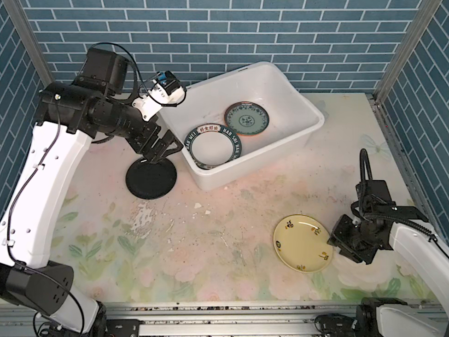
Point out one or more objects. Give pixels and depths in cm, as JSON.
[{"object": "green rim plate", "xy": [211, 146], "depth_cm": 106.8}]
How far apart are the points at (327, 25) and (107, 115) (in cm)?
81.5
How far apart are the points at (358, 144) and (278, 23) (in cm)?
47.3
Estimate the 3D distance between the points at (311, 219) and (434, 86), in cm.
53.2
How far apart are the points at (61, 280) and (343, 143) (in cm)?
92.5
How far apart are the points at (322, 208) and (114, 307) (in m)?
0.605
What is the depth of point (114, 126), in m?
0.556
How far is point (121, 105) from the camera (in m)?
0.581
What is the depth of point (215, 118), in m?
1.160
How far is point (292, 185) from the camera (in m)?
1.008
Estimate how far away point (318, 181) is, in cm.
102.1
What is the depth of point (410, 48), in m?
1.099
